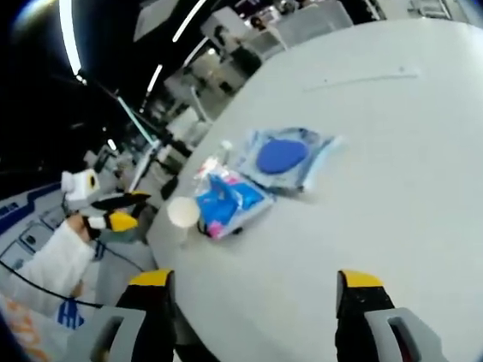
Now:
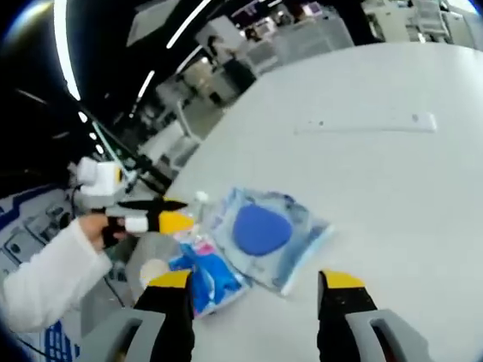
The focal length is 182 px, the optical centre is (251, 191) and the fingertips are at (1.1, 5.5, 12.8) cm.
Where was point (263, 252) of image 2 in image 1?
[283, 169]
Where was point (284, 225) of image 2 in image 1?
[300, 147]
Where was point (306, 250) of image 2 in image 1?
[319, 155]
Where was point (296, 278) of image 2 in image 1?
[314, 182]
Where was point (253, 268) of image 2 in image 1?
[277, 180]
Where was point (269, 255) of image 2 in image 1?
[289, 170]
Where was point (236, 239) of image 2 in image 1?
[259, 166]
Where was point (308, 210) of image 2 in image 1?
[319, 134]
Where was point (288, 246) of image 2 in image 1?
[304, 160]
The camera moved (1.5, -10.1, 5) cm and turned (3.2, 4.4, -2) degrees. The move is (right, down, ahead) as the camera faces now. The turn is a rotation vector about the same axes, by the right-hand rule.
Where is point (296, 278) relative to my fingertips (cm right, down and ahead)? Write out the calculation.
In image 1: (314, 182)
Lens distortion: too large to triangulate
Depth by eye ≈ 19.8 cm
Right of the camera ≈ 5.4 cm
Down from the camera ≈ 10.6 cm
Offset = (right, down, depth) − fingertips = (5.4, 10.6, 19.8) − (1.1, 5.5, 12.8) = (4.3, 5.1, 7.0) cm
Between the fingers? no
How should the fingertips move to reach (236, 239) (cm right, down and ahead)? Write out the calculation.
In image 1: (259, 166)
Lens distortion: small
With the camera's turn undone = (259, 166) rotated by (-3.2, -4.4, 2) degrees = (246, 176)
Parallax in y = 176 − 239 = -63 px
Pixels from centre = 176 − 191 = -15 px
Depth = (focal length × move down − pixels from centre × move ahead) ÷ parallax = (182 × (-10.1) − (-15) × 5) ÷ (-63) = (-1838.2 − (-75)) ÷ (-63) = -1763.2 ÷ (-63) = 28.0 cm
Right of the camera ≈ -2.4 cm
Down from the camera ≈ 7.6 cm
Offset = (right, down, depth) − fingertips = (-2.4, 7.6, 28.0) − (1.1, 5.5, 12.8) = (-3.5, 2.1, 15.2) cm
Between the fingers? no
